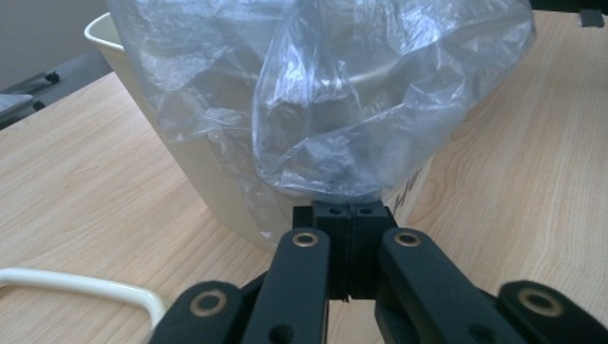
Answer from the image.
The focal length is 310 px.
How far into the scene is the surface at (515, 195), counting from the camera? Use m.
0.219 m
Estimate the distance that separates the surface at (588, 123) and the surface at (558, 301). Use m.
0.288 m
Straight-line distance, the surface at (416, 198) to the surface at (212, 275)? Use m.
0.150 m
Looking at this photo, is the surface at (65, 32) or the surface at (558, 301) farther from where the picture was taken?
the surface at (65, 32)
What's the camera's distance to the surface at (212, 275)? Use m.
0.207 m
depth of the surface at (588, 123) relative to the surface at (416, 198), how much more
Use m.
0.036 m
